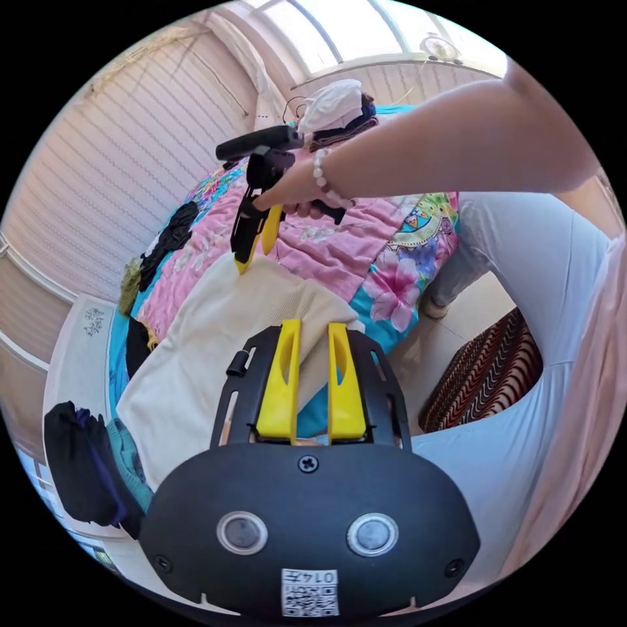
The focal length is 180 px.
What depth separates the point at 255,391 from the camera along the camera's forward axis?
0.074 m

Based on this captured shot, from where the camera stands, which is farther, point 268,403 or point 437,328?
point 437,328

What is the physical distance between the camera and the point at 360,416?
2.62 inches

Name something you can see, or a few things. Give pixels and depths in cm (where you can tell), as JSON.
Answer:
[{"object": "white long pants", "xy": [216, 339], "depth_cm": 31.3}, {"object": "striped rug", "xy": [482, 373]}]

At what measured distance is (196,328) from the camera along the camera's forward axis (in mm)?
331

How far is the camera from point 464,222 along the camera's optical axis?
0.317m

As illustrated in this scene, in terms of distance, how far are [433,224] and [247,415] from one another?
44.5 centimetres

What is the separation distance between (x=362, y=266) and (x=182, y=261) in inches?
28.53

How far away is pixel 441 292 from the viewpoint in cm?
66.0

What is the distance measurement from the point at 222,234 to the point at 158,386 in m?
0.518

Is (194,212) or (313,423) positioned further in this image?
(194,212)

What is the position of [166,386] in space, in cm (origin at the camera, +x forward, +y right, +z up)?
(30.5, -32.2, -14.0)

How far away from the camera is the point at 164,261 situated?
0.772 m

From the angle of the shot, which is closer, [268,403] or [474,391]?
[268,403]

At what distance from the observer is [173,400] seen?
0.947 feet

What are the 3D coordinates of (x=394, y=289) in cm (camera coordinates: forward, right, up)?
(31.4, 14.2, 5.8)

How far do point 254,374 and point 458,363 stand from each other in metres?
0.739

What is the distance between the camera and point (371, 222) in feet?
1.039
